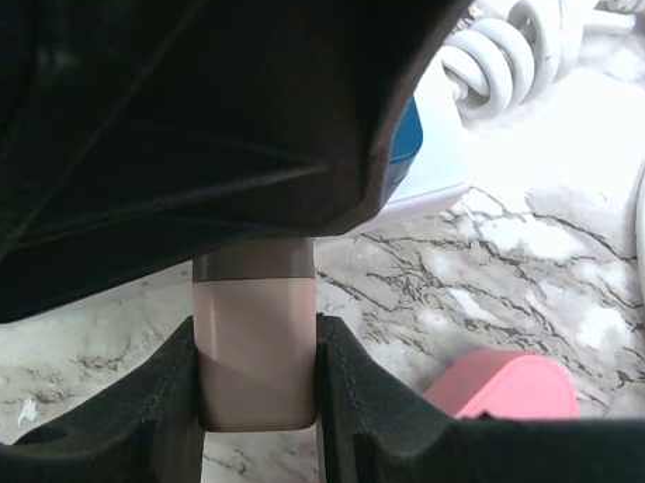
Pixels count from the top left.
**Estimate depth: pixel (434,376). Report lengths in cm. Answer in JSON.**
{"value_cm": 18.7}

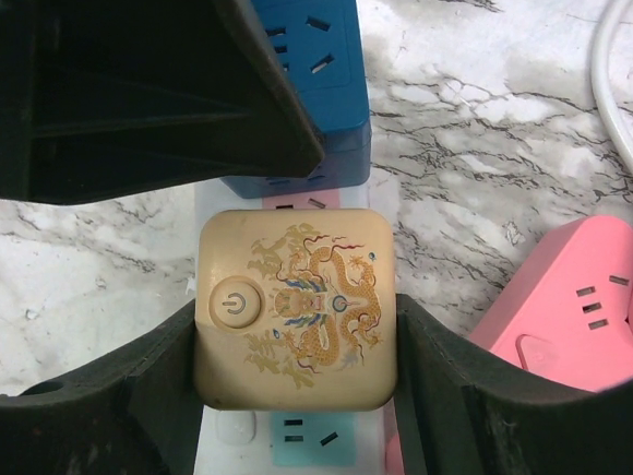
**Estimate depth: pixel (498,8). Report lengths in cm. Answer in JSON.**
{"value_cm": 21.9}

